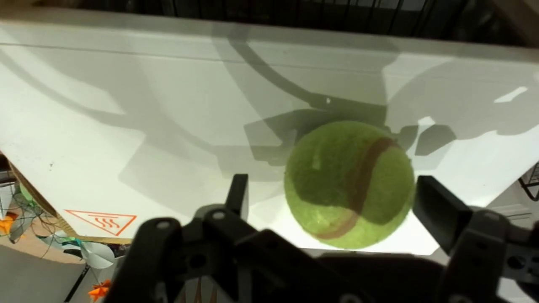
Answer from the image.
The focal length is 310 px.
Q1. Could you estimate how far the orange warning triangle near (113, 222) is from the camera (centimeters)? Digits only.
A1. 25.5

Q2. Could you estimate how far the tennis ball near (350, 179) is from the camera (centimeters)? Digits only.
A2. 13.7

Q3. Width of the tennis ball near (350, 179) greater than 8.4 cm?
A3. no

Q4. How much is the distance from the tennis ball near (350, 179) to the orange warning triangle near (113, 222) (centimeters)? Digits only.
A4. 20.8

